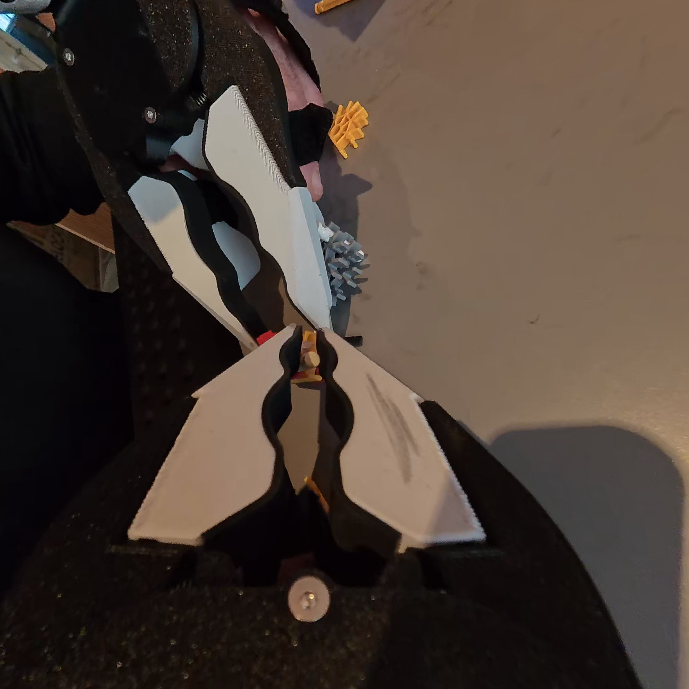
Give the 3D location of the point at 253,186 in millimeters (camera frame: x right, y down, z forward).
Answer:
(-37, -61, 144)

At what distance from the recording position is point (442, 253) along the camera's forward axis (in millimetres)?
163

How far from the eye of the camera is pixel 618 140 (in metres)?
0.138

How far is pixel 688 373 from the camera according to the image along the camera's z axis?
0.107 m

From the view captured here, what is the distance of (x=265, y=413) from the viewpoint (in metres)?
0.088

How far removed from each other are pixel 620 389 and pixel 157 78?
0.189 metres

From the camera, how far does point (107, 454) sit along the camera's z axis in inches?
10.39

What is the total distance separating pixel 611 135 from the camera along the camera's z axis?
14.0cm

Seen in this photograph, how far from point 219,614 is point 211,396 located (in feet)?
0.180

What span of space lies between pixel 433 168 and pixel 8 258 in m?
0.324

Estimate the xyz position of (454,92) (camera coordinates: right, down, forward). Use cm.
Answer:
(5.1, -12.0, 18.9)

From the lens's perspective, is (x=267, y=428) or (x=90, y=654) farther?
(x=267, y=428)

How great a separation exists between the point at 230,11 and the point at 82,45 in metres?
0.065

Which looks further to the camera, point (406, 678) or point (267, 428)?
point (267, 428)

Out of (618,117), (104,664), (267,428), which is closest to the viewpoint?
(104,664)

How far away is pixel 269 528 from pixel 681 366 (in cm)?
11.7

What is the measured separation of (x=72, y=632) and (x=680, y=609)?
129 millimetres

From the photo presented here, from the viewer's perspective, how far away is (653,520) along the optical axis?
0.099 metres

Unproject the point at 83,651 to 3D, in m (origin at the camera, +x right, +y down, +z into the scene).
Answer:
(-0.033, 0.039, 0.040)

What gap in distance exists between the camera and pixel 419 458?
0.079 meters

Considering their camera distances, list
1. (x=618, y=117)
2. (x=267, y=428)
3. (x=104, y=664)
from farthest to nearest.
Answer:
(x=618, y=117)
(x=267, y=428)
(x=104, y=664)

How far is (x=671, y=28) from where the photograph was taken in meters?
0.142
